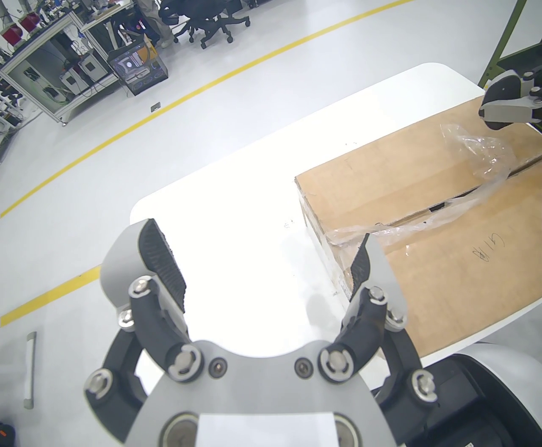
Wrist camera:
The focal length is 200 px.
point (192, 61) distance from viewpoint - 2.33 m
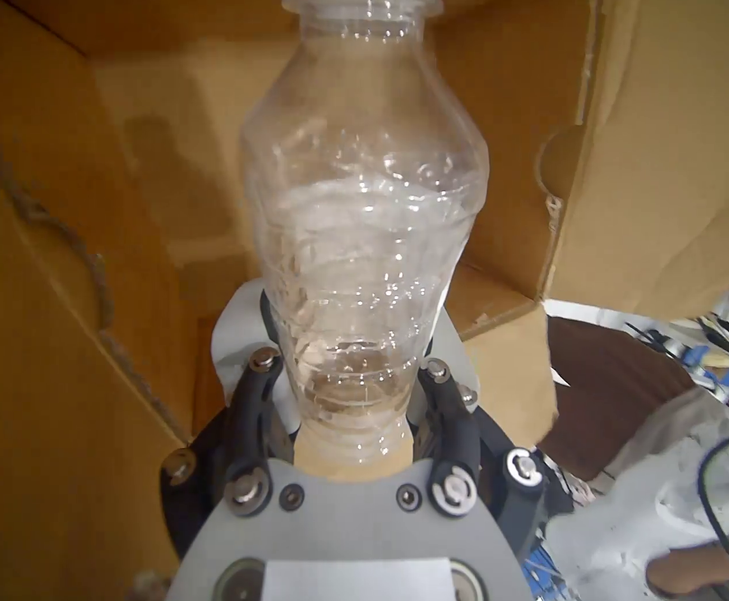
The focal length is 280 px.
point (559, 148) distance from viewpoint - 0.20 m
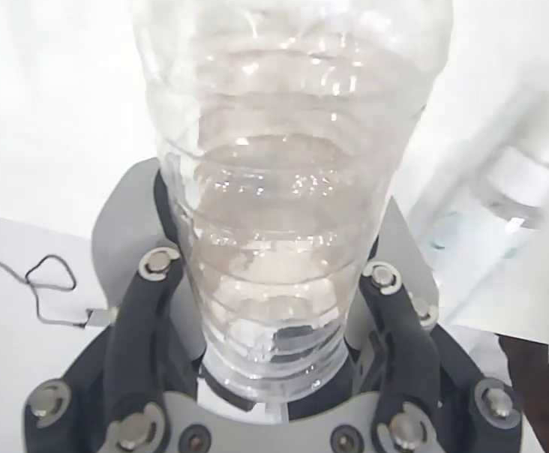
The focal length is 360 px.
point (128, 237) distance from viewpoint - 0.10 m
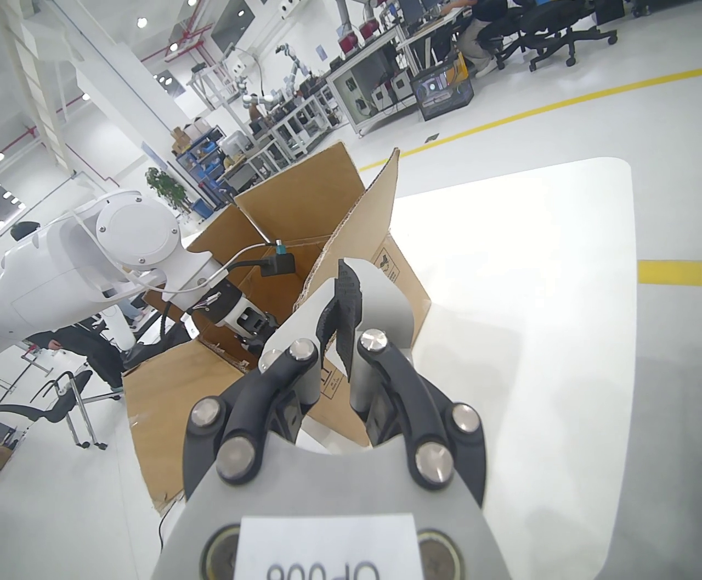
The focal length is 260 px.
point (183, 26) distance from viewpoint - 5.07 m
